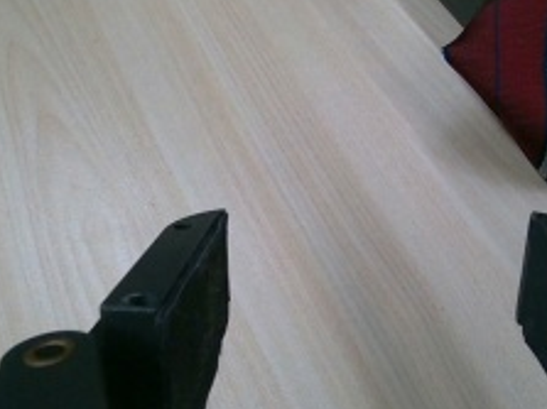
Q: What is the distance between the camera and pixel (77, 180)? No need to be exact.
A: 8in
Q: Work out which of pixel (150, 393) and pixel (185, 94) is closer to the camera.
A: pixel (150, 393)
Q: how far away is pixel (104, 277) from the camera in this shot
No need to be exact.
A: 8in
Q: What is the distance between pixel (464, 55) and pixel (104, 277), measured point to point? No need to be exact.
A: 6in
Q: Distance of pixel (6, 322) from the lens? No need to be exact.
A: 8in
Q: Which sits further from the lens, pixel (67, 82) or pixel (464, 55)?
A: pixel (67, 82)
